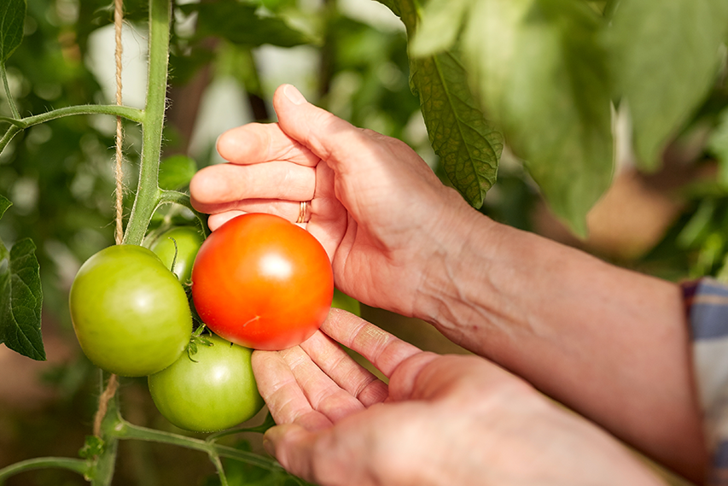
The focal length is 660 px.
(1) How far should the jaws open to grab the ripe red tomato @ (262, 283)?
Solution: 7.5 centimeters
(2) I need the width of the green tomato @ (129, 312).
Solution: 6.6 centimeters
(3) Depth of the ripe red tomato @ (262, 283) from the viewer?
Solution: 36.9 centimeters
